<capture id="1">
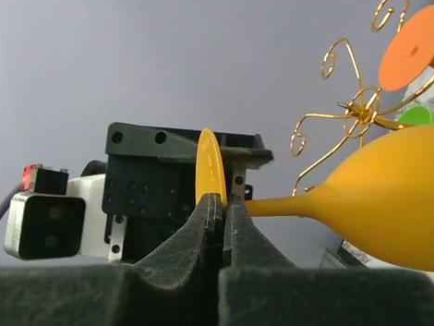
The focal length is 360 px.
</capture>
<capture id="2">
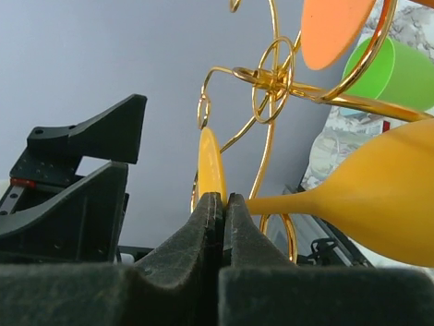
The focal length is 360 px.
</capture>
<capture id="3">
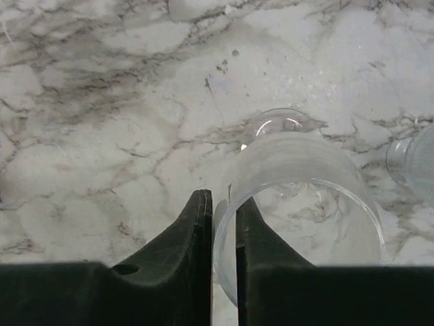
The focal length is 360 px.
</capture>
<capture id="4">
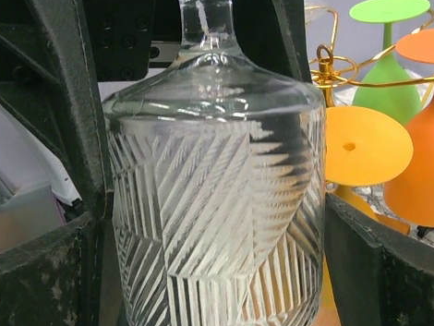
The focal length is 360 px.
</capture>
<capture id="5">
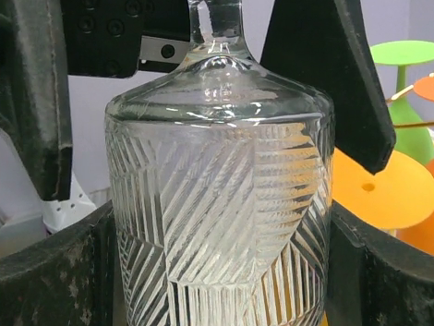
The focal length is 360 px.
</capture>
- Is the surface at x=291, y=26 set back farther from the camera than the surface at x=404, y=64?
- No
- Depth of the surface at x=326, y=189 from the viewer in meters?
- Approx. 0.101 meters
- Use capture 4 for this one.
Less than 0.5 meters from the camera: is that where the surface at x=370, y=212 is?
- Yes
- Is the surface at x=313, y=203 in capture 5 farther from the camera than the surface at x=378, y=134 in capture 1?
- No
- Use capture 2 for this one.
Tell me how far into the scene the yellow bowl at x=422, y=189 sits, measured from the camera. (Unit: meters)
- Approx. 0.124 meters
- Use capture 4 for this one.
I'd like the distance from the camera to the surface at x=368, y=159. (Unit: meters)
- Approx. 0.221 meters
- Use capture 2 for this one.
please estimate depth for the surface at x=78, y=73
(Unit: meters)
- Approx. 0.644 meters
